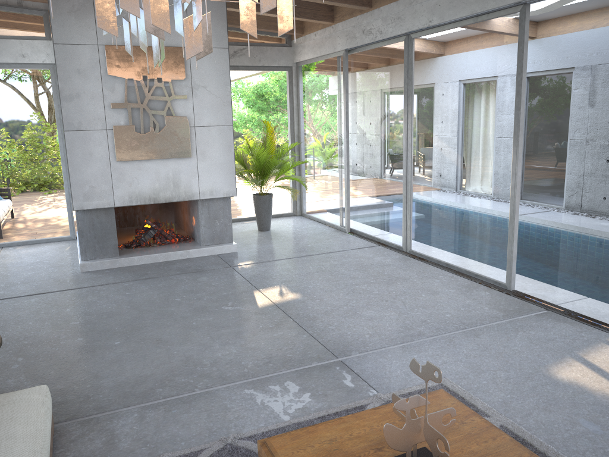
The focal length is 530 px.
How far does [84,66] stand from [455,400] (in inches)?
217

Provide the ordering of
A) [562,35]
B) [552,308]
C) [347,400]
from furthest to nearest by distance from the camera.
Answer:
[562,35], [552,308], [347,400]

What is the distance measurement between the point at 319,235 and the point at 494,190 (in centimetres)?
324

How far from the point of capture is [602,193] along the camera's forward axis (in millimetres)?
8805

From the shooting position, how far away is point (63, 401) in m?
3.46

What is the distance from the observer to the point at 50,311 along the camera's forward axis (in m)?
5.16

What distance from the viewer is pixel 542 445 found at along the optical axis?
284 cm

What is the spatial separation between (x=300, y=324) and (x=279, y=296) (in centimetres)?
79

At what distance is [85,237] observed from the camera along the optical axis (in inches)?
259

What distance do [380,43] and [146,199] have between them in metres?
3.67

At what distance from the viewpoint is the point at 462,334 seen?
4328mm

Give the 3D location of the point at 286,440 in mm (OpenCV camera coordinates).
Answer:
(-79, 959, 2385)

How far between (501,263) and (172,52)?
4.53 metres

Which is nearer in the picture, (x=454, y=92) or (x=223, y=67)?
(x=454, y=92)

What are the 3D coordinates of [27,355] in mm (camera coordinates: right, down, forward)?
(-2195, 1007, 4181)

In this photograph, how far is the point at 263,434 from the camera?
3.02 m

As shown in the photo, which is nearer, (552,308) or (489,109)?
(552,308)

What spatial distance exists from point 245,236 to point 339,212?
61.1 inches

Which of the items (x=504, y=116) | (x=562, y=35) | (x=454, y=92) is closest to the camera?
(x=504, y=116)

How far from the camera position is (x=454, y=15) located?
5.46 m

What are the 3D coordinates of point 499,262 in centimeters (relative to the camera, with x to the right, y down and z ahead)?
(202, 35, 544)

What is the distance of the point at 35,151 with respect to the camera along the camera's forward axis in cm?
797

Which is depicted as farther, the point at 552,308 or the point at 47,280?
the point at 47,280
